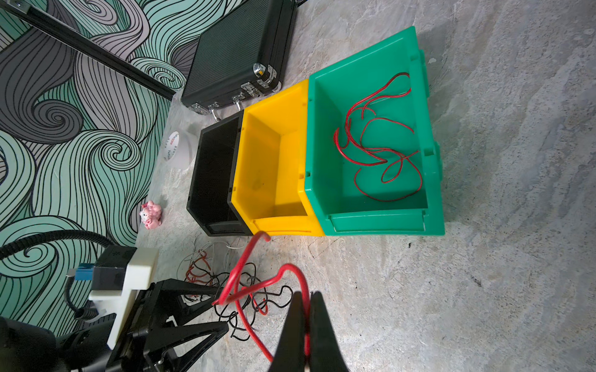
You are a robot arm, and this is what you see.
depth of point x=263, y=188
It's roughly 13 inches from the lens.
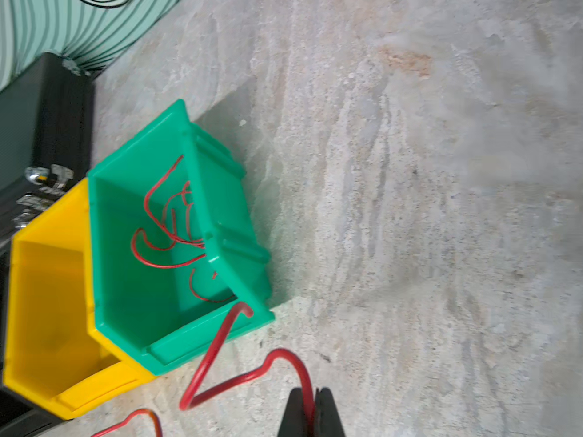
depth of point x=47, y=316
It's roughly 12 inches from the lens.
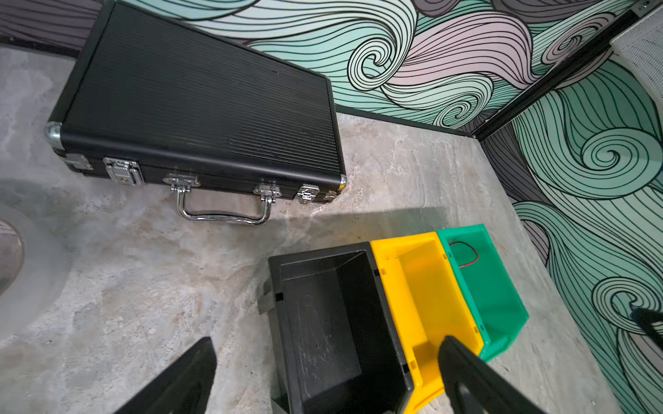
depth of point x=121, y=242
It's roughly 9 inches from the lens.
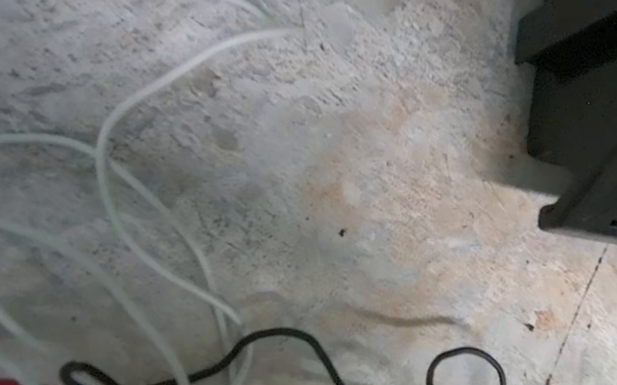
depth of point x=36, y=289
It's roughly 5 inches from the lens.
